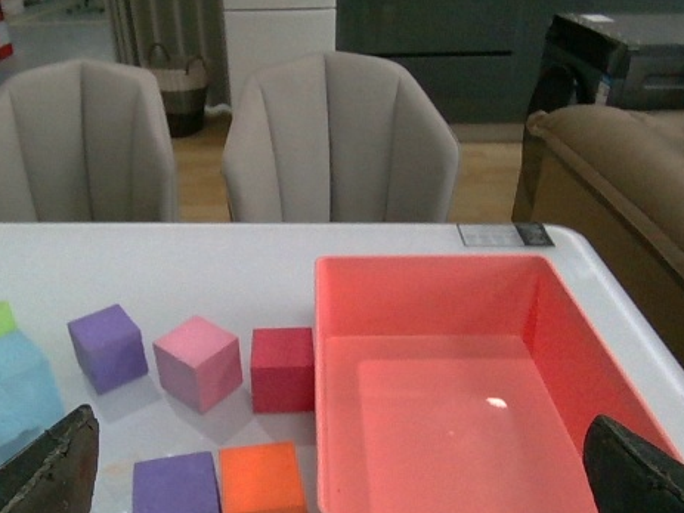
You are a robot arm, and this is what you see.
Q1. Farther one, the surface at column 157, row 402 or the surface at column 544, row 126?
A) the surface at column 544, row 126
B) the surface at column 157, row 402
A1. A)

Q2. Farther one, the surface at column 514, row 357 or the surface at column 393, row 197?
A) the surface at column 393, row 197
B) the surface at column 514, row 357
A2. A)

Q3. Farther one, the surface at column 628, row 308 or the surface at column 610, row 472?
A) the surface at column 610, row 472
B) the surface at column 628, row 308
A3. B)

